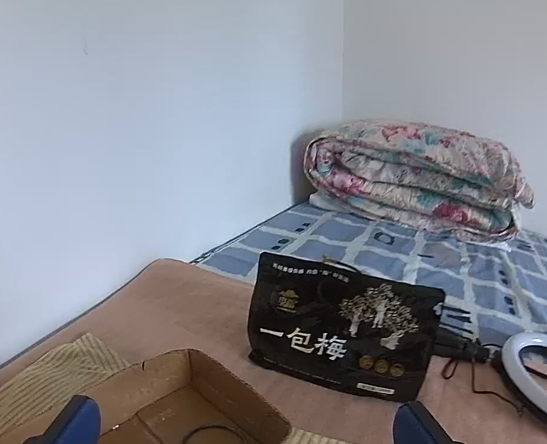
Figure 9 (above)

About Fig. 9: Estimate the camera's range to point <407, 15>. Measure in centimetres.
132.7cm
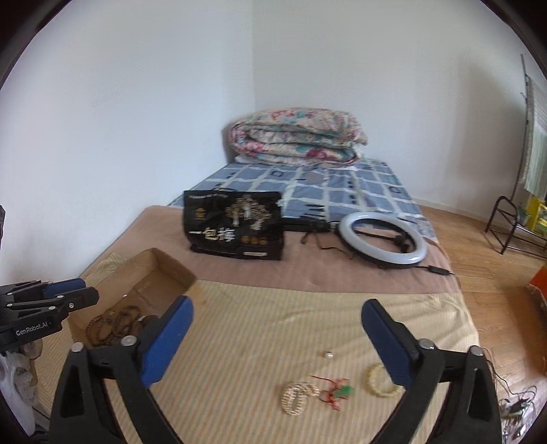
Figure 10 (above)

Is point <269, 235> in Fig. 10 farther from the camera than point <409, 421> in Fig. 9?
yes
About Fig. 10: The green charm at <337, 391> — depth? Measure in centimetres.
22.9cm
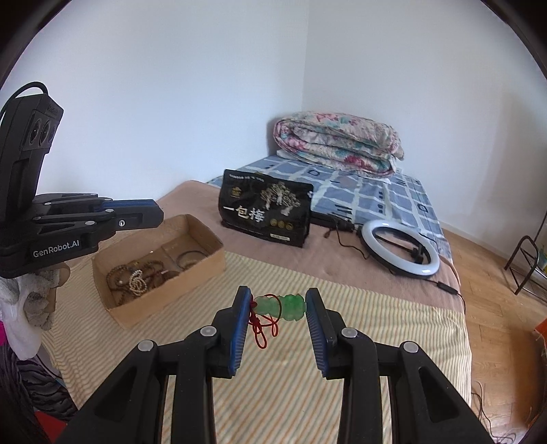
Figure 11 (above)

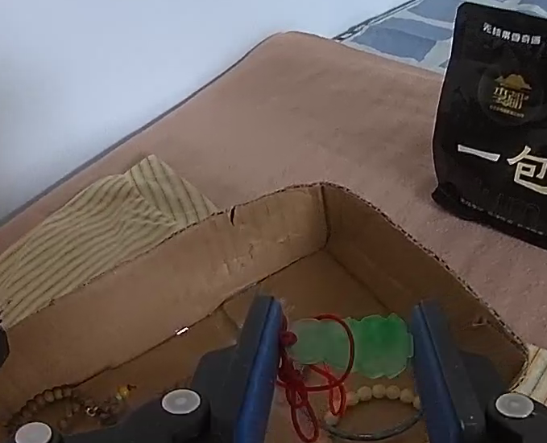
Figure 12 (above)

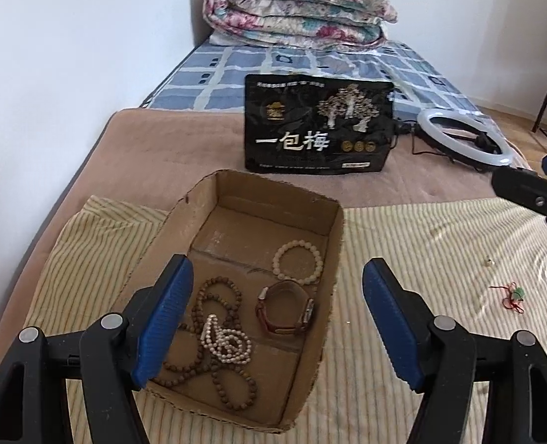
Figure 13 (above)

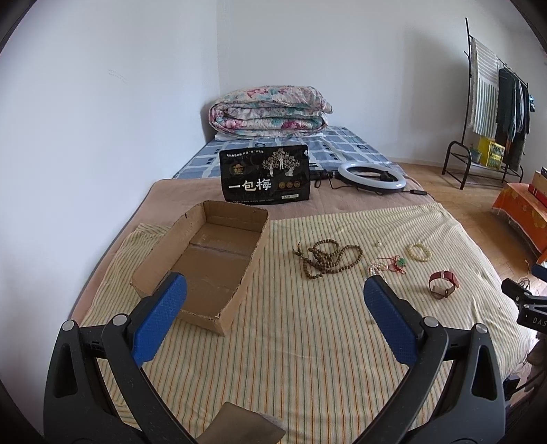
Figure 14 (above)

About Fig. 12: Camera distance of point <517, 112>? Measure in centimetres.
28.7cm
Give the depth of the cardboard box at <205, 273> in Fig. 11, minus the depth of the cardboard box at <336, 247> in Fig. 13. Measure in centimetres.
6.4cm
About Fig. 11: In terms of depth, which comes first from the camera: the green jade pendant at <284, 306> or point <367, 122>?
the green jade pendant at <284, 306>
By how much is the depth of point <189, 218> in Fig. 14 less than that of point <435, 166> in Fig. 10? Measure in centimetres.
81.0cm
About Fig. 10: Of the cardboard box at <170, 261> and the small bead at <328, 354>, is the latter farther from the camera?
no
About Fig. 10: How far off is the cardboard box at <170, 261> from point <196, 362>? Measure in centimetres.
20.2cm
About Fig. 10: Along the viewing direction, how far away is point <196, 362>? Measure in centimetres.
26.8cm
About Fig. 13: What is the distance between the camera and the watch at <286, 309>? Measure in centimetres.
31.1cm
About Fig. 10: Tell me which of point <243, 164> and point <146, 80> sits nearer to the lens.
point <146, 80>
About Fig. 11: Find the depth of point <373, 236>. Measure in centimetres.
49.8cm
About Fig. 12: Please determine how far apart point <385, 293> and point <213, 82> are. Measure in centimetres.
35.5cm
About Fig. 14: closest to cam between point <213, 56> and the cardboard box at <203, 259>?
the cardboard box at <203, 259>
